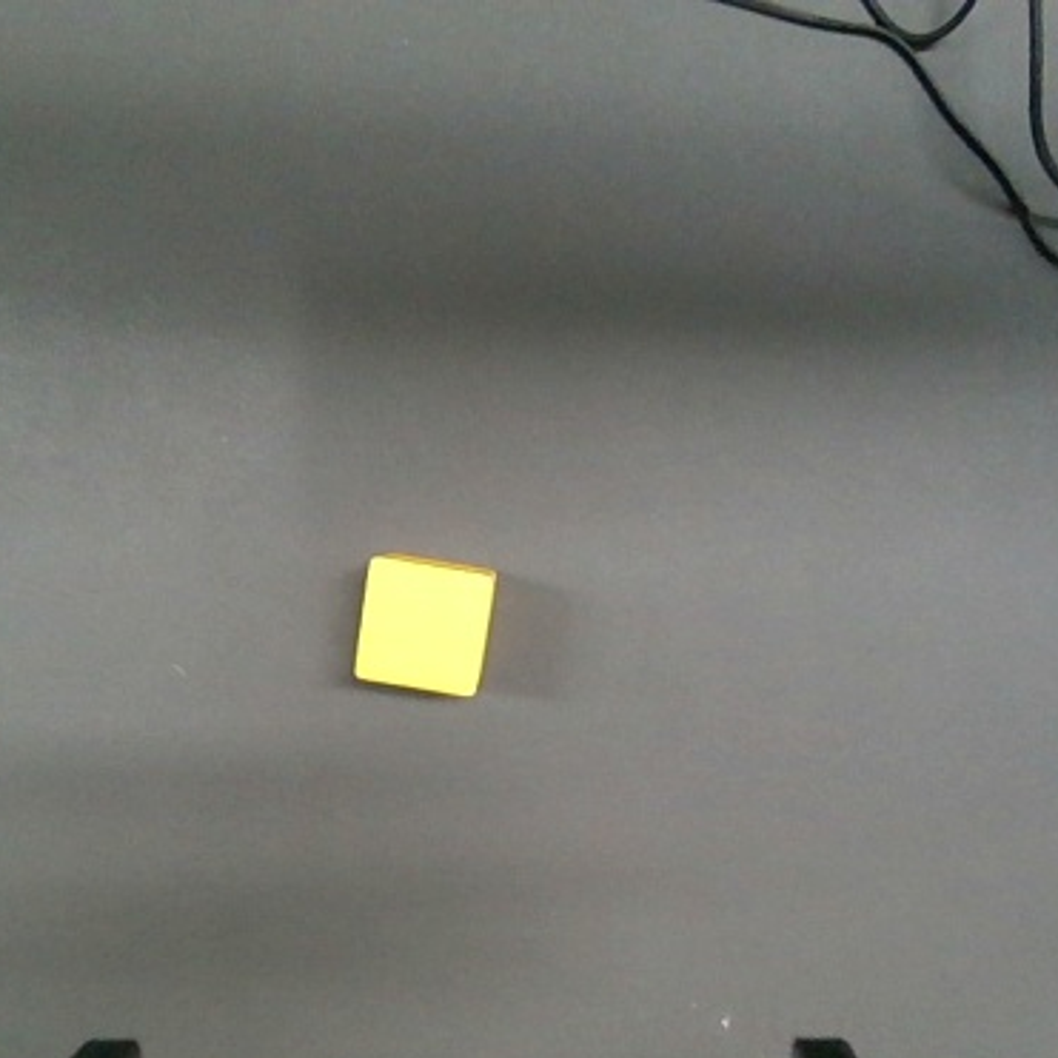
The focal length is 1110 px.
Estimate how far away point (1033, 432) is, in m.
0.479
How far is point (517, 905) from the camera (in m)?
0.514
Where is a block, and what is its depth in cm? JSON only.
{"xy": [426, 625], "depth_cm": 44.4}
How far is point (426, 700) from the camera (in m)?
0.499
